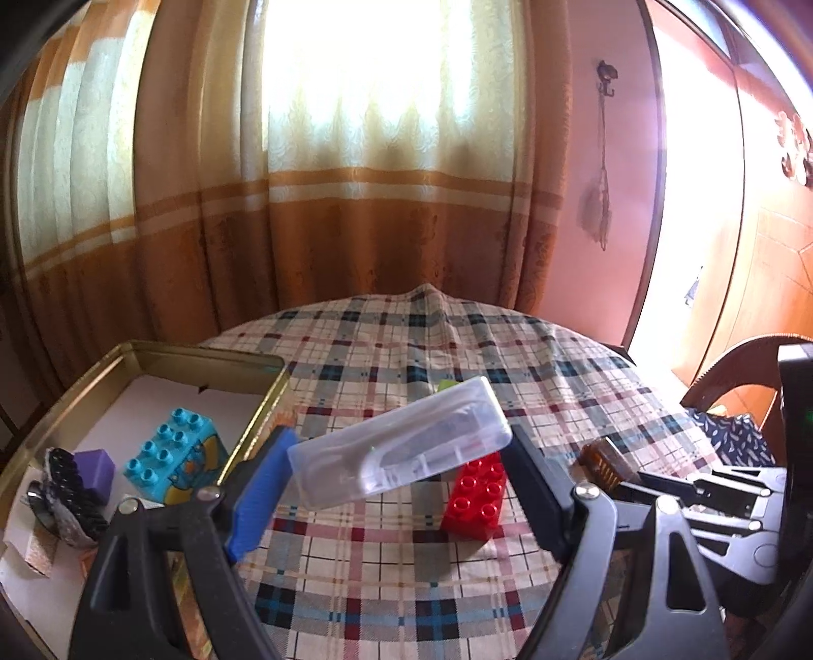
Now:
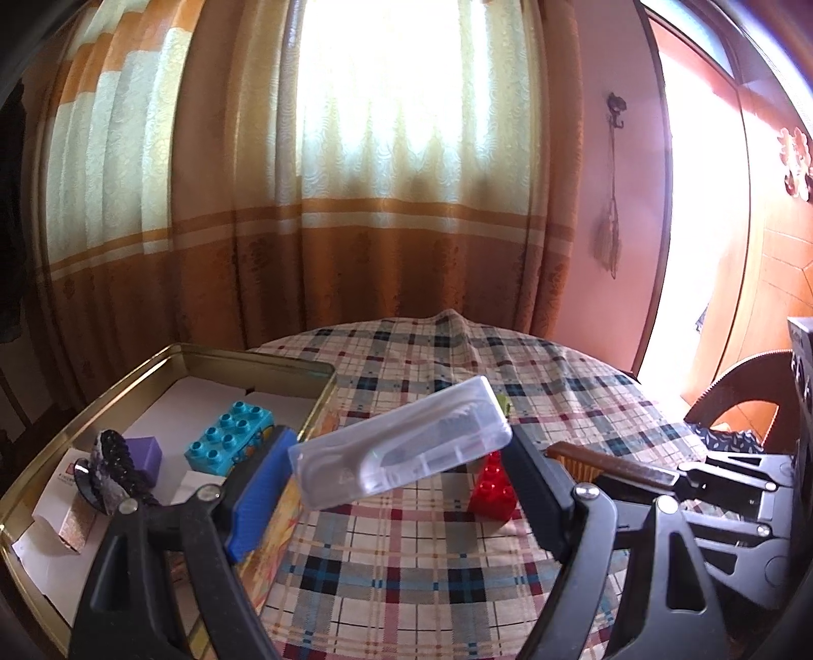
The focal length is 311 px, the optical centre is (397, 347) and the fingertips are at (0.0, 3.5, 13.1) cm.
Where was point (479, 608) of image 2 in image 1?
[451, 646]
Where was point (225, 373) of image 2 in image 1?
[179, 370]
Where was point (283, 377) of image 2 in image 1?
[235, 373]
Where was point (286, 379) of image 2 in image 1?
[238, 374]
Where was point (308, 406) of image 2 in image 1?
[254, 407]
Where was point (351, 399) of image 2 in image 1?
[312, 392]
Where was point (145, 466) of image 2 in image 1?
[94, 484]
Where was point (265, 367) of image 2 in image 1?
[217, 362]
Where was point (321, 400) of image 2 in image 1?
[267, 400]
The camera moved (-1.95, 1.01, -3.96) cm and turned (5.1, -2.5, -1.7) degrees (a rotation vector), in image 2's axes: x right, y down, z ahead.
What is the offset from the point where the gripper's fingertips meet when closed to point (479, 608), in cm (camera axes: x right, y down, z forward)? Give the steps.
Match in image 1: (451, 646)
Lens distortion: too large to triangulate
Depth by eye: about 12.1 cm
Right of the camera: about 4.5 cm
Down from the camera: about 14.3 cm
From the fingertips = (right, down, depth) - fingertips = (4.5, 14.3, 12.1) - (0.0, 3.5, 13.1) = (4.5, 10.8, -1.0) cm
Would the fingertips close on that exact spot? no
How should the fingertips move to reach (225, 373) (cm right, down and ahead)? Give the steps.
Match in image 1: (179, 370)
Lens distortion: too large to triangulate
Depth by eye: about 28.1 cm
Right of the camera: about -17.5 cm
Down from the camera: about 2.7 cm
From the fingertips = (right, down, depth) - fingertips = (-17.5, 2.7, 28.1) - (0.0, 3.5, 13.1) = (-17.5, -0.8, 15.0) cm
Would the fingertips close on that exact spot? no
